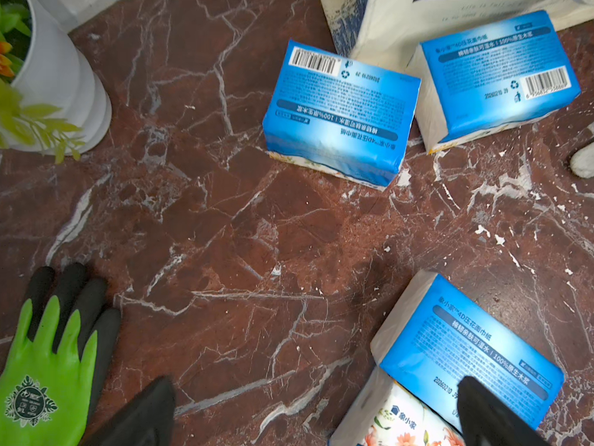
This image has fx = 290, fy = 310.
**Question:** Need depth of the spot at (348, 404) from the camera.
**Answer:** 296 millimeters

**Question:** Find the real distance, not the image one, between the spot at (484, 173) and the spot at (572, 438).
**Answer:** 276 millimeters

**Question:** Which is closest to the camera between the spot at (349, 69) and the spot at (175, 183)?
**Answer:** the spot at (349, 69)

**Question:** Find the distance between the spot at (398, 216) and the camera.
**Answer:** 319 millimeters

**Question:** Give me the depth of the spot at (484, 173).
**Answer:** 320 millimeters

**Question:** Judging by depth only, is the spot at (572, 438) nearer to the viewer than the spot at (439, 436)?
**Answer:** no

